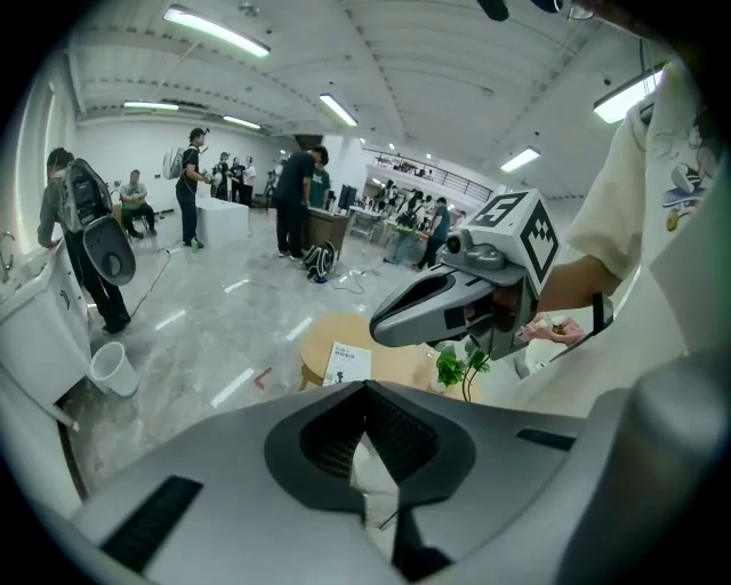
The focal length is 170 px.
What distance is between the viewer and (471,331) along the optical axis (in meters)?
0.157

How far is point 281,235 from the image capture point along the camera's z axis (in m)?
2.411

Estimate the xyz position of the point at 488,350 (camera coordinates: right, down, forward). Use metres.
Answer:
(0.130, 0.058, 0.153)

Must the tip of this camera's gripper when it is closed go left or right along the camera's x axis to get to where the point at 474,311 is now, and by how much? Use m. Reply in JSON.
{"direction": "right", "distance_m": 0.085}

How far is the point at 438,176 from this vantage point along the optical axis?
15.343 ft

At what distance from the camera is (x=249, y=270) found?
1992mm

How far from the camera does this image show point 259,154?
12.484ft

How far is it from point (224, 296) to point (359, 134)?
486.6 centimetres

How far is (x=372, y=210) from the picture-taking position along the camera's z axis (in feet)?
14.215

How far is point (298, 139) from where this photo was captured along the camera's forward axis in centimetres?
438.9

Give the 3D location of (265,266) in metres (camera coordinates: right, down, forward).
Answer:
(-1.338, -0.380, 2.166)

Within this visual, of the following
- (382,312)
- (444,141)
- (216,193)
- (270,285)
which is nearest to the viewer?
(382,312)

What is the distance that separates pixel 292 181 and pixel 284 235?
82.2 cm

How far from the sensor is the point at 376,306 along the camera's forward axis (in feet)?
6.918

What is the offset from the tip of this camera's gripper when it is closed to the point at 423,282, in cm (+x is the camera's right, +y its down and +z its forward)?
(5.5, -6.6, 6.7)

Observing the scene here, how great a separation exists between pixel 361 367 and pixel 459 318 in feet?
2.332

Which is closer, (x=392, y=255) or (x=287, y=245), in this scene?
(x=287, y=245)

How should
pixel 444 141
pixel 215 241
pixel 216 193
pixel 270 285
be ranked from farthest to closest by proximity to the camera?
pixel 216 193 → pixel 444 141 → pixel 215 241 → pixel 270 285

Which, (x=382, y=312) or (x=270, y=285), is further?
(x=270, y=285)

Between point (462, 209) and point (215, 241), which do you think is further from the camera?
point (462, 209)

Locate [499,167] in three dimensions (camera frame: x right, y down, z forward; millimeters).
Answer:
(2981, -2790, 2685)

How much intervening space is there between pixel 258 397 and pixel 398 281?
253.6 cm

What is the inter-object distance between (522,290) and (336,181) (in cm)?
550.3

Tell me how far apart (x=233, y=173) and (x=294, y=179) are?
3579mm

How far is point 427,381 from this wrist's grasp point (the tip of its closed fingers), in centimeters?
83.8

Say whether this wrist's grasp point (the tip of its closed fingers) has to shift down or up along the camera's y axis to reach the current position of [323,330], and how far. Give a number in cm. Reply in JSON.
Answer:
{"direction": "down", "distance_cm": 13.9}

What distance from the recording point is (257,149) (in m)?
3.669
